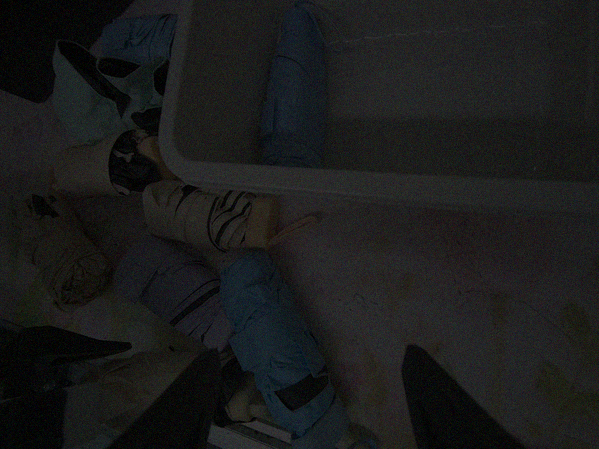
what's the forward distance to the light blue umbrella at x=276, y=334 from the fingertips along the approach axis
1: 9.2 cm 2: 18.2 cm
1

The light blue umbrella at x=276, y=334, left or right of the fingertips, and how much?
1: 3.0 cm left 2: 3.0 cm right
1

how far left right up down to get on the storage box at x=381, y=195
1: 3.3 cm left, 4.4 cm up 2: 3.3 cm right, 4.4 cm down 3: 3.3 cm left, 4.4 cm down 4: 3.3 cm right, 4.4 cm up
4

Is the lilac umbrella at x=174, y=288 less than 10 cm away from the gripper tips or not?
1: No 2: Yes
1

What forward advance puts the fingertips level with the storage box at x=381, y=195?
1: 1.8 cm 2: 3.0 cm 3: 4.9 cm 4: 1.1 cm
3

